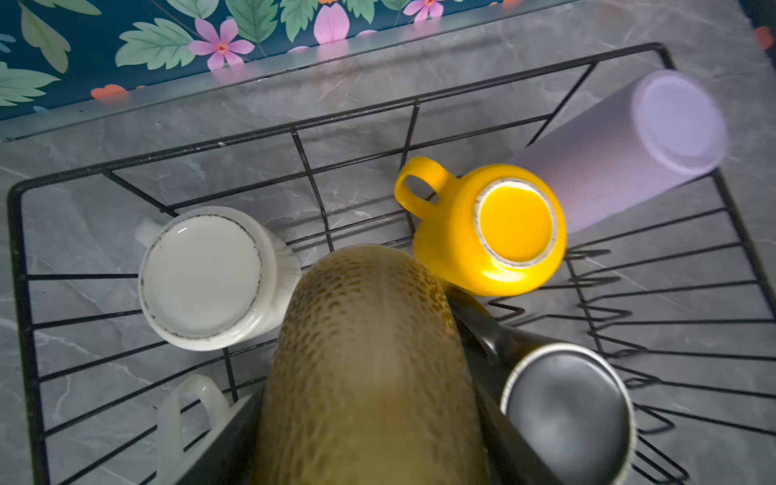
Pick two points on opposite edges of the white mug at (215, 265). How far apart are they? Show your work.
True size ≈ 8.1 cm
Edge pixels: (203, 207), (232, 344)
Size in pixels = √((232 - 203)² + (344 - 207)²) = 140 px
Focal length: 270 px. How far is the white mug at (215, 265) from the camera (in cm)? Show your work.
Distance = focal length × true size / size in pixels = 270 × 8.1 / 140 = 15.6 cm
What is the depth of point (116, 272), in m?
0.26
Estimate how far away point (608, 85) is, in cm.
33.5
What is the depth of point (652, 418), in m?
0.28
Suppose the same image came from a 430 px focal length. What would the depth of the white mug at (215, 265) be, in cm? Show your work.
Distance = focal length × true size / size in pixels = 430 × 8.1 / 140 = 24.9 cm
